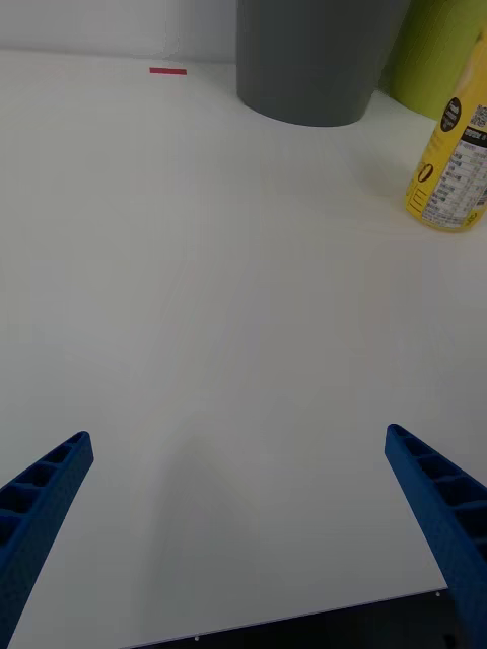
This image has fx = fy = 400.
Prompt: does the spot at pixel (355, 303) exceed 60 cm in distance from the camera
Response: no

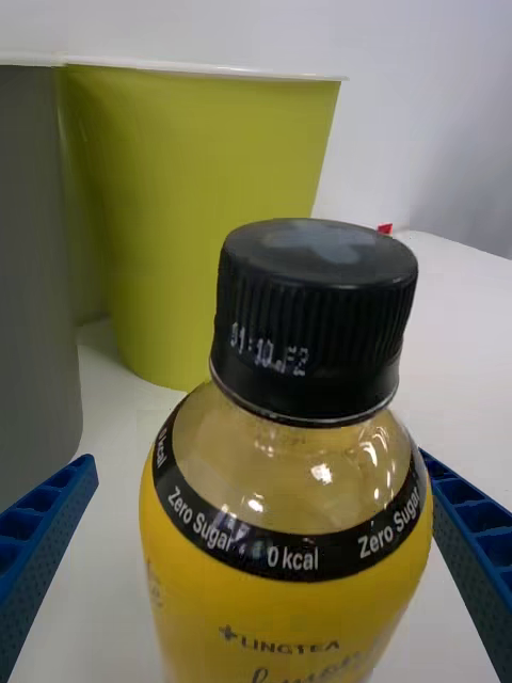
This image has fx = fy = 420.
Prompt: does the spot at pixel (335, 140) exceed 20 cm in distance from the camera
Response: yes

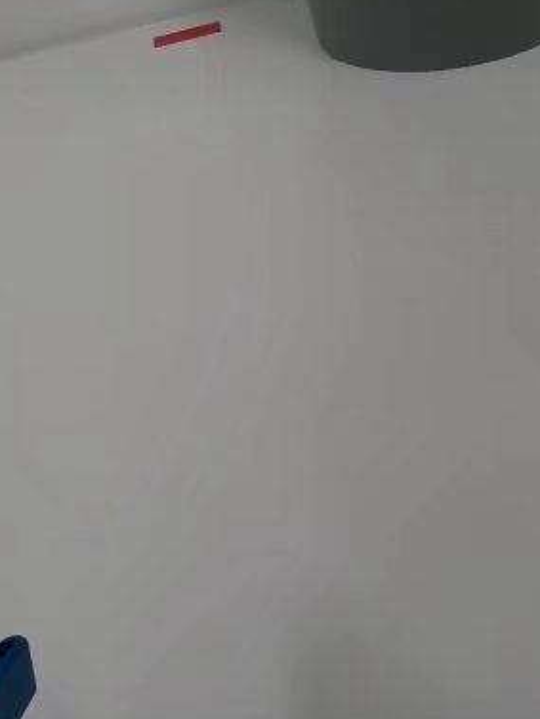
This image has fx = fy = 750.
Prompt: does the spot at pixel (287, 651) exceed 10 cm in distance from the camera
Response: yes

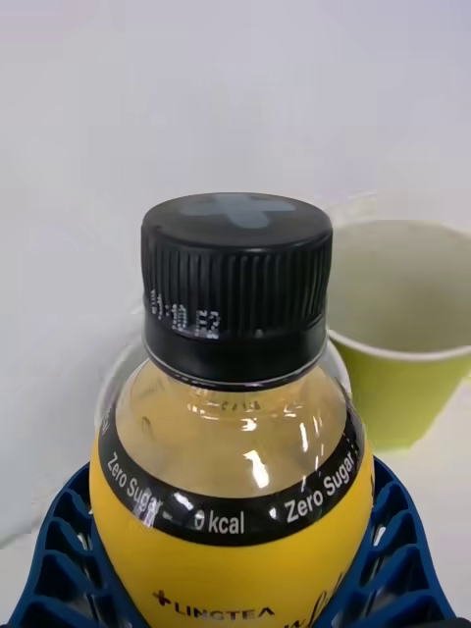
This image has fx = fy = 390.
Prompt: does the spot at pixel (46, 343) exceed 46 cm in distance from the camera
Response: no

